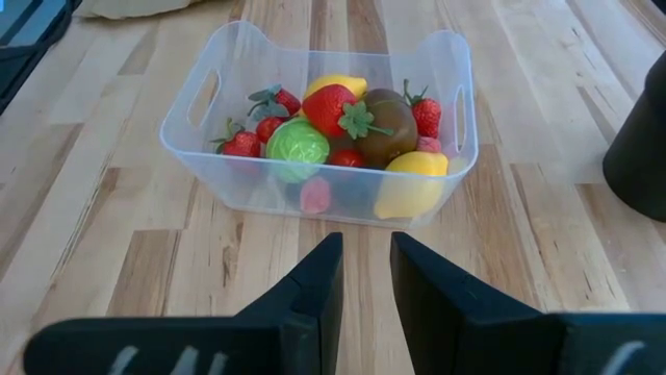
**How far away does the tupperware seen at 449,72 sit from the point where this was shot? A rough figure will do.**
28 centimeters

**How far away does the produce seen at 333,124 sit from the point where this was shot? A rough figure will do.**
26 centimeters

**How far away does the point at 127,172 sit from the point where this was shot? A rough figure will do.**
30 centimeters

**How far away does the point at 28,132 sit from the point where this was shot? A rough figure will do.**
33 centimeters

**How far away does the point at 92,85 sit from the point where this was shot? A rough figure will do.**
36 centimeters

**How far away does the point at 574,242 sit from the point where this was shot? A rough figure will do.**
25 centimeters

